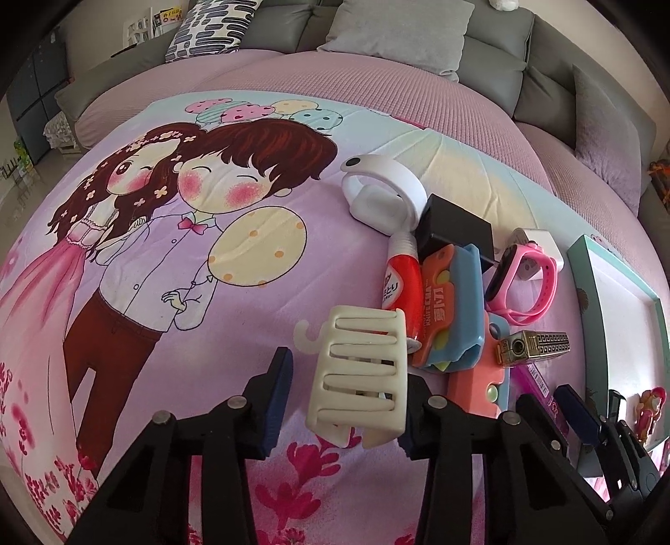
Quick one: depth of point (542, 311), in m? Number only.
0.135
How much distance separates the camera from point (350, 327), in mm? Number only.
97
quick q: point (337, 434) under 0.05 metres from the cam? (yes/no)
No
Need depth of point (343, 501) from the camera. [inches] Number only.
3.6
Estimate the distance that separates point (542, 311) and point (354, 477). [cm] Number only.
15.8
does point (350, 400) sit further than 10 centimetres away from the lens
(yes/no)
No
